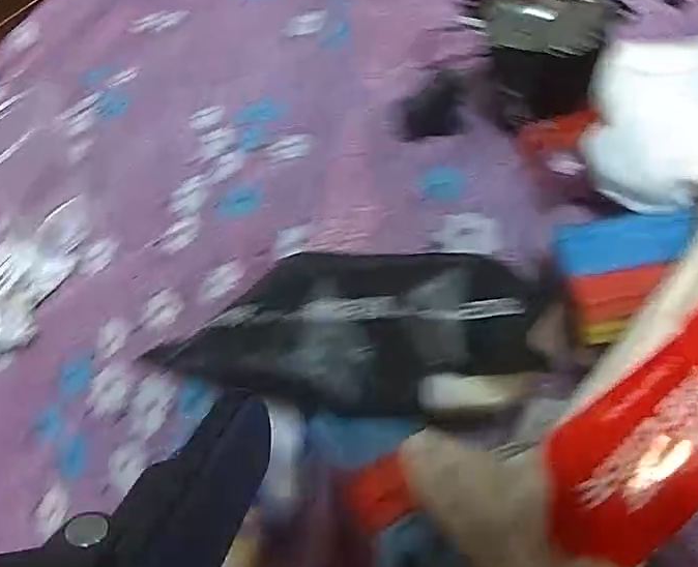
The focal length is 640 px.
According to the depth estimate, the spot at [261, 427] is 4.5 inches from the camera.
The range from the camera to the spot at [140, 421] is 10.1 inches.
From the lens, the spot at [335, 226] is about 11.0 inches away.
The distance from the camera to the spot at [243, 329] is 7.6 inches.
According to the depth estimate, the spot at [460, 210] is 10.2 inches from the camera.
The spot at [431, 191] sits 10.6 inches from the camera.
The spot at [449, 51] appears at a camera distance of 12.7 inches.
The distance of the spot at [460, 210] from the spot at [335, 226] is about 2.2 inches.
